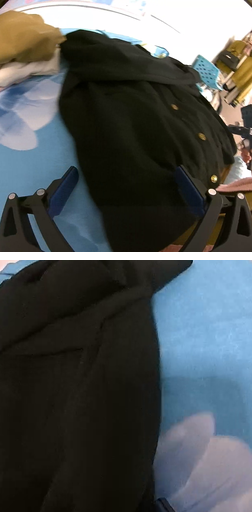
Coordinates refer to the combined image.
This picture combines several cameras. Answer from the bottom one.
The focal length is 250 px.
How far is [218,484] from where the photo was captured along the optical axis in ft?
0.36

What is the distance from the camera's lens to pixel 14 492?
0.460ft

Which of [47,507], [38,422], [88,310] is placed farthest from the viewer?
[88,310]

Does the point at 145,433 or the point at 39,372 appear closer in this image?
the point at 145,433

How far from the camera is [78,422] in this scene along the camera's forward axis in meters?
0.15

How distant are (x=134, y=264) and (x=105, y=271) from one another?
0.04 meters

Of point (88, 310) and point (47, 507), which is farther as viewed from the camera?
point (88, 310)

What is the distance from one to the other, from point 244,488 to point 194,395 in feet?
0.21

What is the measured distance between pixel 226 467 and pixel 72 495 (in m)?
0.08

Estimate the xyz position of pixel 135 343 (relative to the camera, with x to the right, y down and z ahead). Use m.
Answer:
(0.008, -0.031, 0.183)

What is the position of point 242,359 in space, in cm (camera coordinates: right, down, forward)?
(7.7, -2.0, 15.2)

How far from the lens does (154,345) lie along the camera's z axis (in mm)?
182

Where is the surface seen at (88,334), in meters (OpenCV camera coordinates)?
(-0.030, -0.044, 0.210)

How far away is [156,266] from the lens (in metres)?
0.23

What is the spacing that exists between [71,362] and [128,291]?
84 millimetres

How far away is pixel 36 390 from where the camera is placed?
198 millimetres

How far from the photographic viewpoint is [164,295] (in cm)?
23.0

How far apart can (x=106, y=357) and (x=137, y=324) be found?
43 mm

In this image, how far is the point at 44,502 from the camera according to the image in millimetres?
129

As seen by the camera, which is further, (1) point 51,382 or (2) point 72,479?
(1) point 51,382

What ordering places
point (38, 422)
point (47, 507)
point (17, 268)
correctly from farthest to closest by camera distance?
point (17, 268), point (38, 422), point (47, 507)

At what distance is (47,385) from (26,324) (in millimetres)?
85

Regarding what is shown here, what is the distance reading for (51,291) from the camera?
0.739 ft
